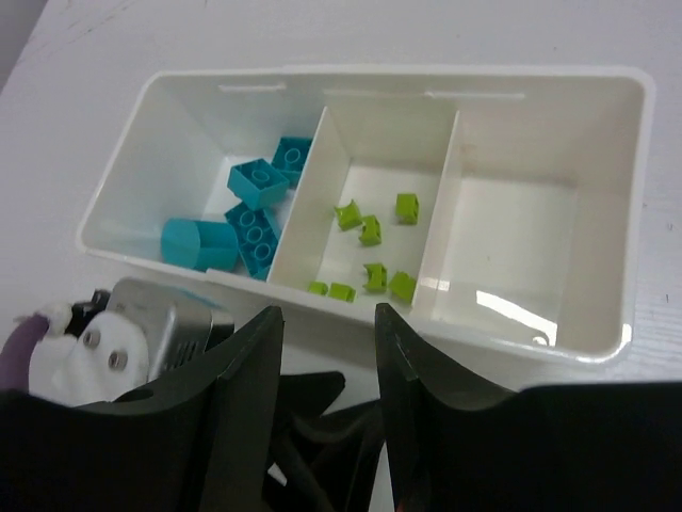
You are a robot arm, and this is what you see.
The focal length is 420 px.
If the stray green brick at (406, 203) were slid right in the camera's view with the gripper held still, would the two get closer?
a: yes
b: no

b

If this photo were rotated 180 degrees, would the white tray at (522, 160) end up left of centre?
a: no
b: yes

b

